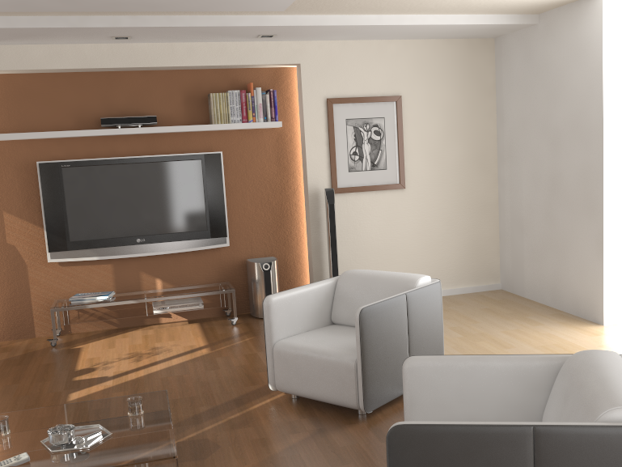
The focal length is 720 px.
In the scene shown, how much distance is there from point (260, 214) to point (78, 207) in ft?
5.36

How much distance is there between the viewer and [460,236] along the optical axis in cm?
714

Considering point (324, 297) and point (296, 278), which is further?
point (296, 278)

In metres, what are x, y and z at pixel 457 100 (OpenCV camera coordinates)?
(1.43, -1.30, 6.99)

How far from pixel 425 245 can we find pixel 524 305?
113 centimetres

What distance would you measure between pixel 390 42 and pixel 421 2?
4.37ft

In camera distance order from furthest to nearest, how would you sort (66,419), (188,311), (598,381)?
(188,311)
(66,419)
(598,381)

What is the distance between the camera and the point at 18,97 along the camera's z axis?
6287 mm

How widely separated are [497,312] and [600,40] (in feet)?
7.94

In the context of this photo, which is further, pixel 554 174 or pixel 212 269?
pixel 212 269

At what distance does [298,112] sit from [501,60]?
2.03 m

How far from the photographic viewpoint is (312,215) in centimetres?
676

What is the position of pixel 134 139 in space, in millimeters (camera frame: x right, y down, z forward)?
(-1583, -843, 6548)

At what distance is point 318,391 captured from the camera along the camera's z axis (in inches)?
165

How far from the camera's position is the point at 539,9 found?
599 centimetres

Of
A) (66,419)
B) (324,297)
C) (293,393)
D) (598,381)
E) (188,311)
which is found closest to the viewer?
(598,381)

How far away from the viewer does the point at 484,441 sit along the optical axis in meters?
2.22

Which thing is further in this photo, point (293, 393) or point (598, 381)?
point (293, 393)

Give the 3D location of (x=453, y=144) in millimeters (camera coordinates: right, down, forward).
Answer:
(1402, -875, 7023)

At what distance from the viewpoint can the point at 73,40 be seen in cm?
592

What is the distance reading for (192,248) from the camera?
21.9 feet

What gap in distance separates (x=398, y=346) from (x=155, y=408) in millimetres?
1436

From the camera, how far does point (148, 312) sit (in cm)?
641
